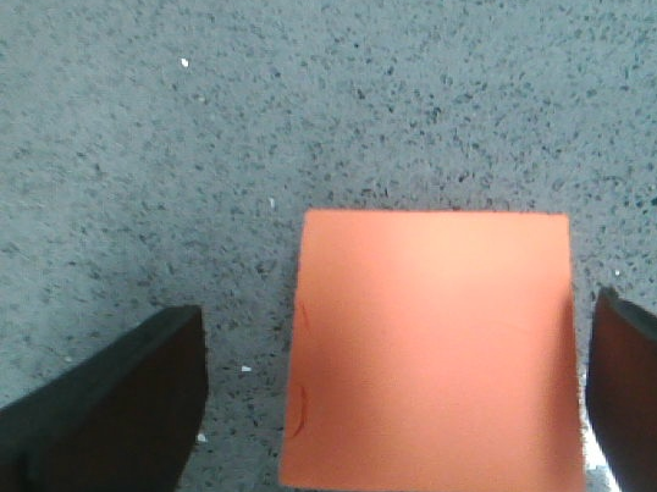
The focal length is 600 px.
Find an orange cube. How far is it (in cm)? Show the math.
Location: (432, 383)
Endpoints: (292, 348), (575, 356)
Size in pixels = √((575 − 292)² + (356 − 348)²) = 283 px
Real size ≈ 6.0 cm
Depth = focal length × real size / size in pixels = 600 × 6.0 / 283 = 12.7 cm
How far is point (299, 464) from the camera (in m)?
0.12
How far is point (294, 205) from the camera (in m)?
0.21
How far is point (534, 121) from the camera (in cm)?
20.9
